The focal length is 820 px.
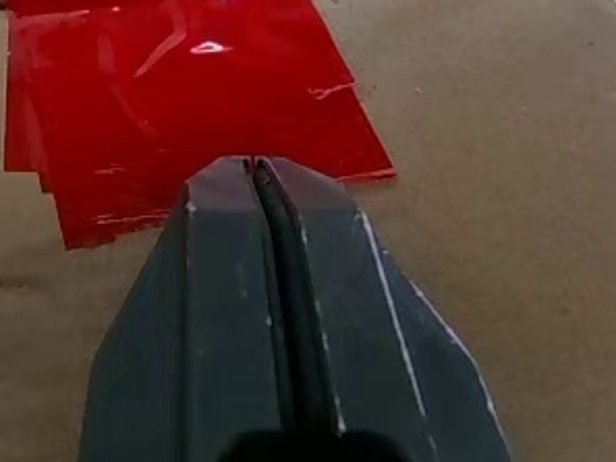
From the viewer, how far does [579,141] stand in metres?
0.122

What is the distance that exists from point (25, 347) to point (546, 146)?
0.076m

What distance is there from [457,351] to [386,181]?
4.7 centimetres

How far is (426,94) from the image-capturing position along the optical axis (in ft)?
0.408

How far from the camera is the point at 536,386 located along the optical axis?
10.0cm

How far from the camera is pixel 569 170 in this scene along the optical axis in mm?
119

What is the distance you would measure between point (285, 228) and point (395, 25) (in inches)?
2.65

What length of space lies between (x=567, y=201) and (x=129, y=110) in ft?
0.200

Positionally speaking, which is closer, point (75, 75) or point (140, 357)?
point (140, 357)

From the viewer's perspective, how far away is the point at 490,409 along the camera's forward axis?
0.214ft

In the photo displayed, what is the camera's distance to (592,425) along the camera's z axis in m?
0.098

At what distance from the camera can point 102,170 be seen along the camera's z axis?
106 mm

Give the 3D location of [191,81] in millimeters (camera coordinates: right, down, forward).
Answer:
(-17, -22, 118)

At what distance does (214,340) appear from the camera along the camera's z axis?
0.209 ft

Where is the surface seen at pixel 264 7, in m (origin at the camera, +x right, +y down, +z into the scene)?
(-0.007, -0.036, 0.129)

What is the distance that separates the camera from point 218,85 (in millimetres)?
118

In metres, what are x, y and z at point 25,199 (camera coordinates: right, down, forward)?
(-0.036, -0.004, 0.103)

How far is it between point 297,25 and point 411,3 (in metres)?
0.021

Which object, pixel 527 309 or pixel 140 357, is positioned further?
pixel 527 309
